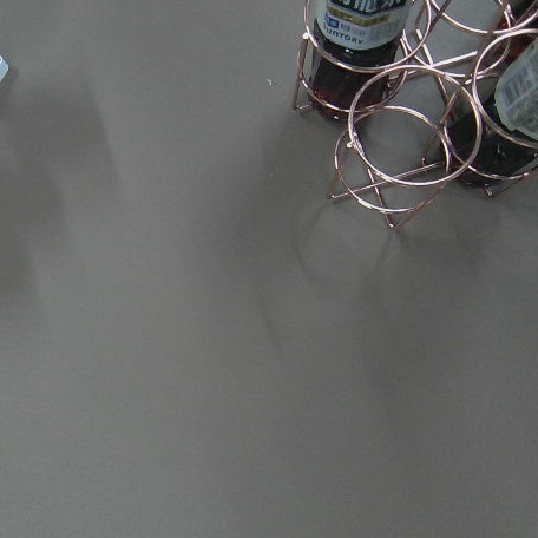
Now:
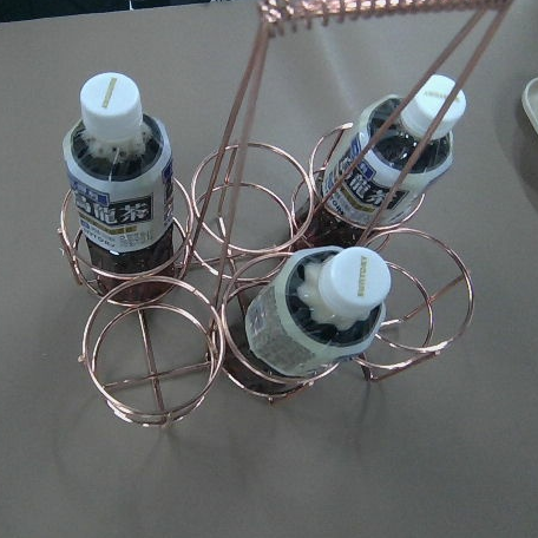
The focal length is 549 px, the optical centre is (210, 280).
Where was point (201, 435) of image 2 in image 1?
[427, 232]
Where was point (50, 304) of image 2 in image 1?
[268, 131]
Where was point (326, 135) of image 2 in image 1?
out of view
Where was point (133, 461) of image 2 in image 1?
[369, 259]
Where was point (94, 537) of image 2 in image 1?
[345, 322]
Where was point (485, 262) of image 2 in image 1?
out of view
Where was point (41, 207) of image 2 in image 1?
[242, 42]
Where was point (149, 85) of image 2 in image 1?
out of view
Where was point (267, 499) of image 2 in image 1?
[498, 281]
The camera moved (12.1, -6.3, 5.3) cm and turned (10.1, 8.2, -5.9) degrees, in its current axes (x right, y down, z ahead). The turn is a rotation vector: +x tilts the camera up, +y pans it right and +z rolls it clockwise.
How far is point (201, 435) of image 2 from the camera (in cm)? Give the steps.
In image 1: (427, 232)
Lens distortion: small
With the camera's turn undone = (427, 232) rotated by (-10.1, -8.2, 5.9) degrees = (340, 347)
Shift in x = 340 - 201 = 139 px
Pixels from centre = 340 - 210 = 130 px
Depth = (focal length · move right - pixels from centre · move ahead) / shift = (549 · 12.1 - 130 · 5.3) / 139 = (6642.9 - 689) / 139 = 5953.9 / 139 = 42.8 cm
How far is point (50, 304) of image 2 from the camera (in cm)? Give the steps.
In image 1: (268, 131)
Lens distortion: small
With the camera's turn undone = (268, 131) rotated by (-10.1, -8.2, 5.9) degrees = (198, 234)
Shift in x = 198 - 50 = 148 px
Pixels from centre = 198 - 210 = -12 px
Depth = (focal length · move right - pixels from centre · move ahead) / shift = (549 · 12.1 - (-12) · 5.3) / 148 = (6642.9 - (-63.6)) / 148 = 6706.5 / 148 = 45.3 cm
